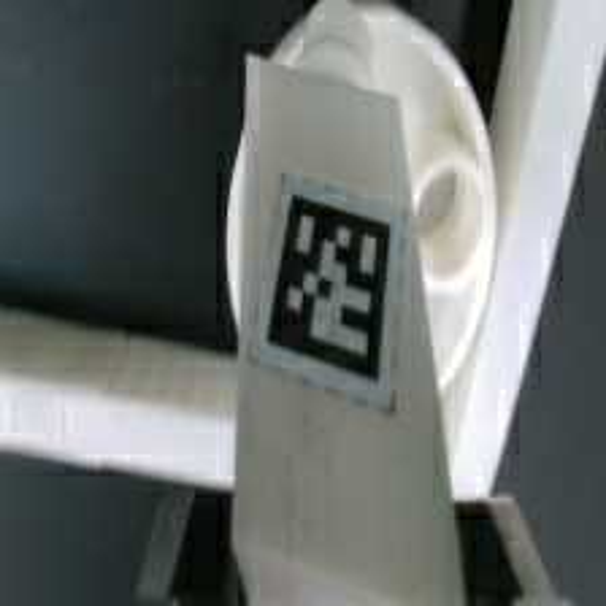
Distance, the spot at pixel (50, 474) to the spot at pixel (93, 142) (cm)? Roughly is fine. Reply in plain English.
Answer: The direct distance between the spot at pixel (50, 474) and the spot at pixel (93, 142) works out to 11 centimetres.
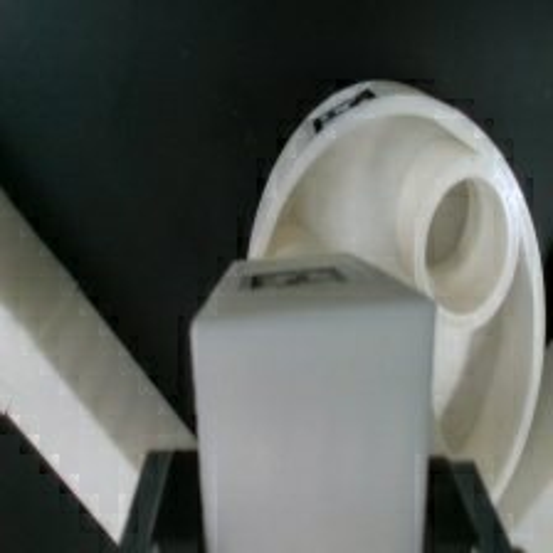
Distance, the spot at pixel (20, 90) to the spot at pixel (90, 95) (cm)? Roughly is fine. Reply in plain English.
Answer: The direct distance between the spot at pixel (20, 90) and the spot at pixel (90, 95) works out to 3 centimetres.
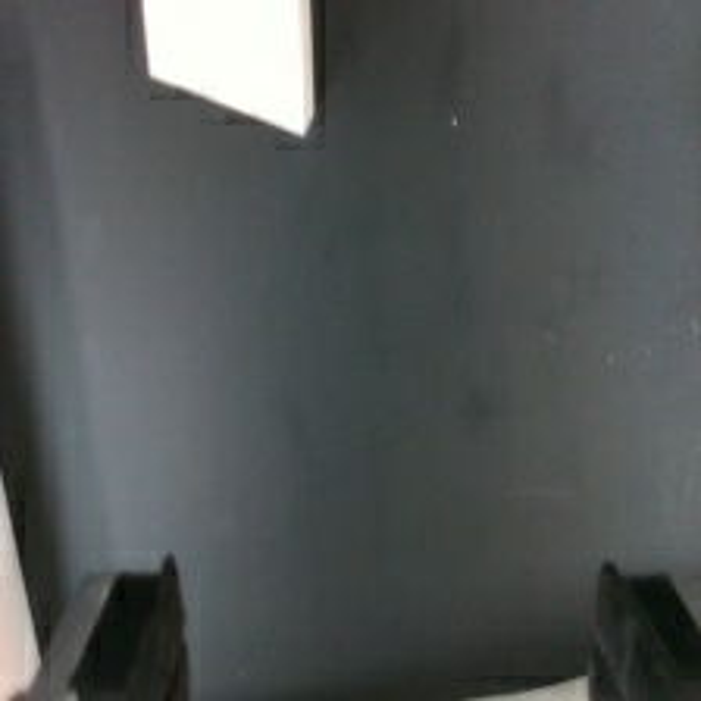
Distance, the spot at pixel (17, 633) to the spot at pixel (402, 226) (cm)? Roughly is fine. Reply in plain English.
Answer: The direct distance between the spot at pixel (17, 633) and the spot at pixel (402, 226) works out to 16 centimetres.
